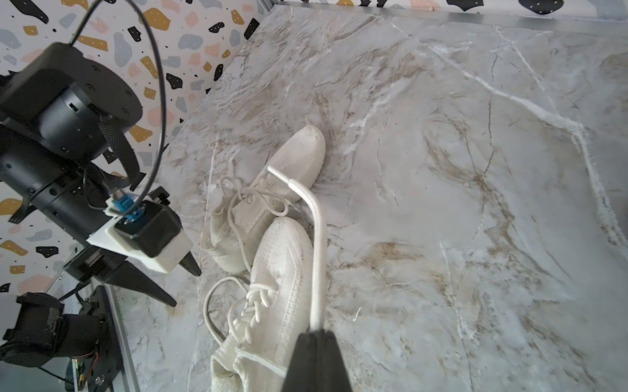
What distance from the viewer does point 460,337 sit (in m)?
0.25

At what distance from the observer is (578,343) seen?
0.21 metres

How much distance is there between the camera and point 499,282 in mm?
254

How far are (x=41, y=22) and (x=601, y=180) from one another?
885mm

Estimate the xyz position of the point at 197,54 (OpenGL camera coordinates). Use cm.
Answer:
(-30.3, 34.2, -70.4)

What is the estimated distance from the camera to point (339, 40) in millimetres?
514

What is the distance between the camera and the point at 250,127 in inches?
21.48

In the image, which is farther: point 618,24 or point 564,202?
point 618,24

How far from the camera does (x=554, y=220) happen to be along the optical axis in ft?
0.83

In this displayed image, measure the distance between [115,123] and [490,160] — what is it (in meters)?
0.36

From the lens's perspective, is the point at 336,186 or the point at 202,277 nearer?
the point at 336,186

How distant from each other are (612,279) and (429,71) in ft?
0.97

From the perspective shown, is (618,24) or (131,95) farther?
(618,24)

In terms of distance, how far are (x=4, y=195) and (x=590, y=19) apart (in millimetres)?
1048

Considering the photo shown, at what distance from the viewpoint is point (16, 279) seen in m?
0.67

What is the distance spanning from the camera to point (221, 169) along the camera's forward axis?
539 mm

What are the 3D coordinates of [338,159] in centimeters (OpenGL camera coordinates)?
(3.7, 5.1, -40.4)

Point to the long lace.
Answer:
(317, 253)
